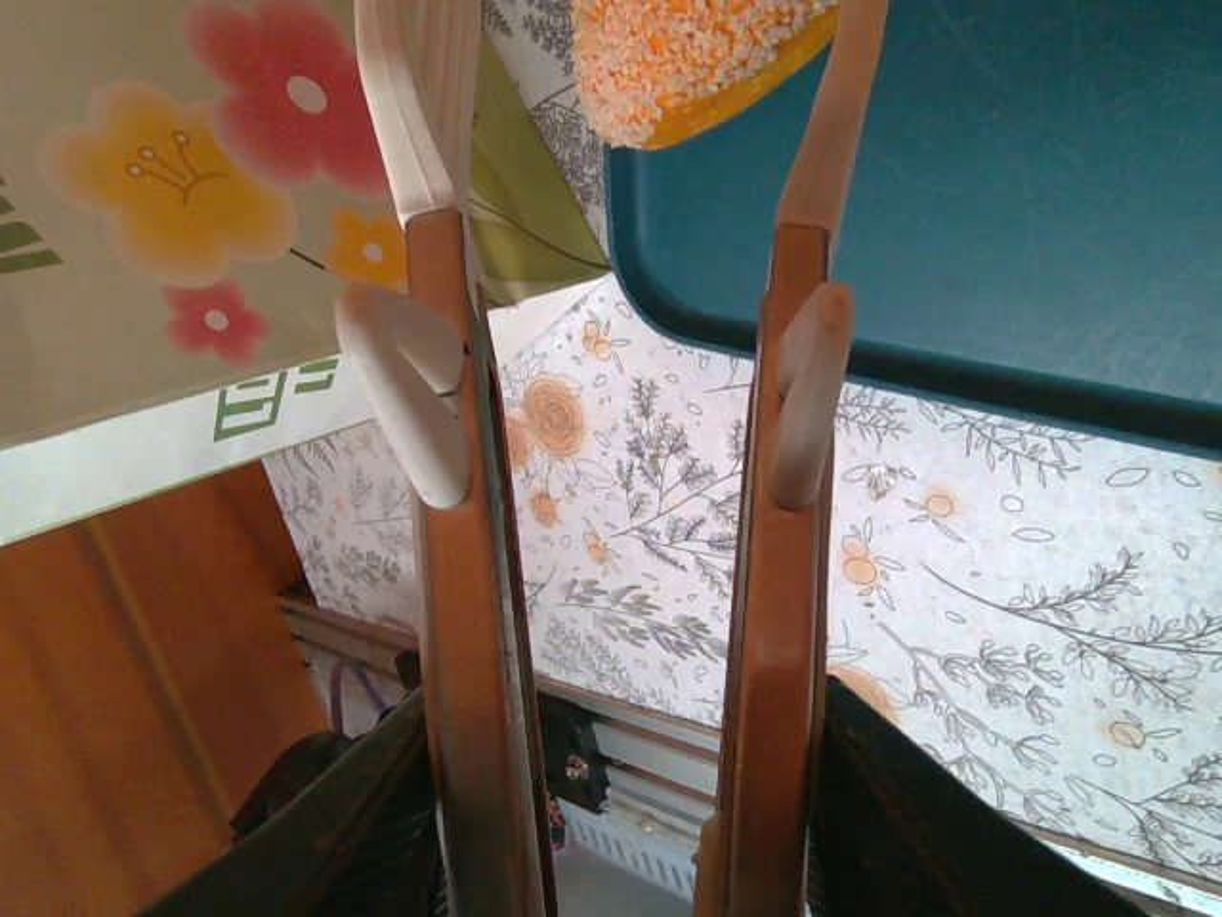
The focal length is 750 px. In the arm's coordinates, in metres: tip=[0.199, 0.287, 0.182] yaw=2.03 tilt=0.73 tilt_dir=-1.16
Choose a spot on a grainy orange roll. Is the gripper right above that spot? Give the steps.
Grainy orange roll: pixel (697, 58)
Where the gripper would land: (1018, 386)
Error right in the image ~ -0.074 m
Error up in the image ~ 0.083 m
Image right, in the arm's axes = (cos(yaw), sin(yaw)) = (cos(2.03), sin(2.03)) = (-0.443, 0.896)
Image up, in the arm's axes = (-sin(yaw), cos(yaw)) = (-0.896, -0.443)
Move = error right * image right + error up * image up = -0.074 * (-0.443, 0.896) + 0.083 * (-0.896, -0.443) = (-0.042, -0.103) m
Target = tip + move = (0.199, 0.287) + (-0.042, -0.103) = (0.157, 0.184) m
Length of the move = sqrt((-0.042)**2 + (-0.103)**2) = 0.111 m
Lined up (within 0.02 m)? 0.111 >= 0.02, so no
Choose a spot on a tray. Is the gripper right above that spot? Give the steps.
Tray: pixel (991, 172)
Where the gripper would land: (1018, 386)
Error right in the image ~ -0.016 m
Error up in the image ~ 0.055 m
Image right, in the arm's axes = (cos(yaw), sin(yaw)) = (cos(2.03), sin(2.03)) = (-0.443, 0.896)
Image up, in the arm's axes = (-sin(yaw), cos(yaw)) = (-0.896, -0.443)
Move = error right * image right + error up * image up = -0.016 * (-0.443, 0.896) + 0.055 * (-0.896, -0.443) = (-0.042, -0.039) m
Target = tip + move = (0.199, 0.287) + (-0.042, -0.039) = (0.157, 0.248) m
Length of the move = sqrt((-0.042)**2 + (-0.039)**2) = 0.057 m
Lined up (within 0.02 m)? 0.057 >= 0.02, so no
